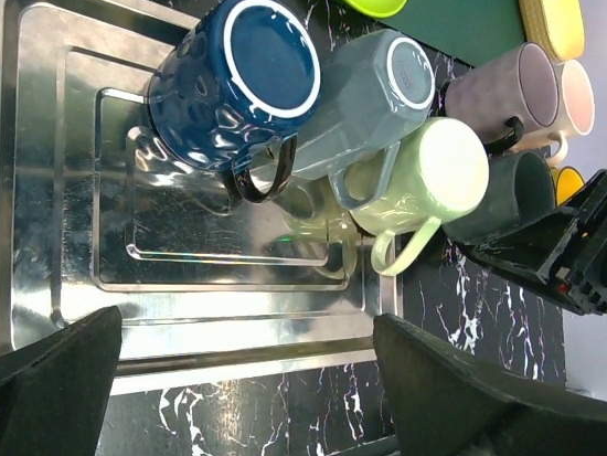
Q: With a reach of 13 cm from the fingertips, would the gripper be unable to touch the metal tray at (227, 287) without moving the arm? (Y/N)
A: Y.
Q: So if the dark blue mug at (235, 91) were to go to where the metal tray at (227, 287) is, what's that move in the camera's left/right, up/down and forward/back? Answer in centimetres.
A: Left by 1.0 cm, down by 11.1 cm, forward by 8.7 cm.
